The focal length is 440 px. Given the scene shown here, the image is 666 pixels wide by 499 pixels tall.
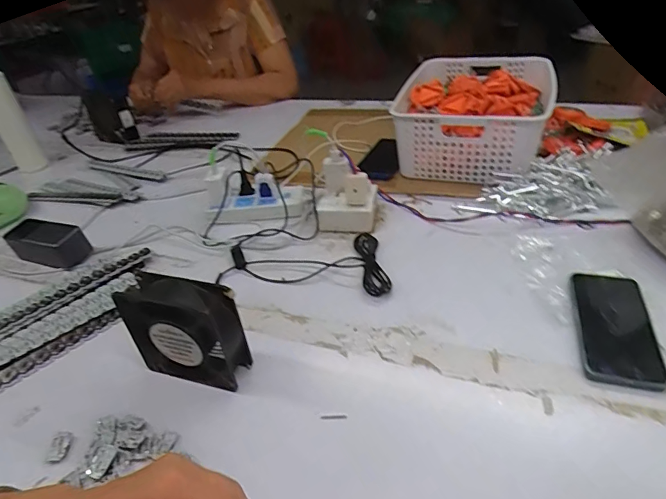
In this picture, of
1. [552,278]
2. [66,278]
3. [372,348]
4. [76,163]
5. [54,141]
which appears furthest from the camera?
[54,141]

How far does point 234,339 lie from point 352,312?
15.9cm

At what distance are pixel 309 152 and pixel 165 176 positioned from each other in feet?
0.99

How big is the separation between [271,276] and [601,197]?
541 millimetres

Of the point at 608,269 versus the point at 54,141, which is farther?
the point at 54,141

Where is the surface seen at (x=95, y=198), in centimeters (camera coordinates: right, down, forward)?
(-44.7, -9.6, 83.3)

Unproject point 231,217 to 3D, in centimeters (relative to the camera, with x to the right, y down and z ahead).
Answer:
(-17.1, -5.5, 74.9)

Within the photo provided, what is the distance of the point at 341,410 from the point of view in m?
0.44

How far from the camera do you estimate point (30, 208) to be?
0.83 m

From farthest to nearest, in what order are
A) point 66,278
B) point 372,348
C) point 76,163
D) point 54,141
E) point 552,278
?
1. point 54,141
2. point 76,163
3. point 66,278
4. point 552,278
5. point 372,348

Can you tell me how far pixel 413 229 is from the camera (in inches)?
26.83

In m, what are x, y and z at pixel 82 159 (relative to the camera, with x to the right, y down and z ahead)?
(-0.558, -0.201, 0.983)

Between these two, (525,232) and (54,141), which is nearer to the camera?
(525,232)

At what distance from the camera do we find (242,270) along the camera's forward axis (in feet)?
2.11

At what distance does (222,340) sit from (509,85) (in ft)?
2.58

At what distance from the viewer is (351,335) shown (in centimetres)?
52.7

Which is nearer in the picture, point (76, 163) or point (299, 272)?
point (299, 272)

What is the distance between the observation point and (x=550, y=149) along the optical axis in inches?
32.11

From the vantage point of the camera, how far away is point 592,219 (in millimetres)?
679

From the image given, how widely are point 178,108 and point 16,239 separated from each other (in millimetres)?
689

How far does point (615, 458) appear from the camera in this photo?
38.1 centimetres

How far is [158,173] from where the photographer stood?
931 mm

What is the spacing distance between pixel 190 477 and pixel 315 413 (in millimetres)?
186
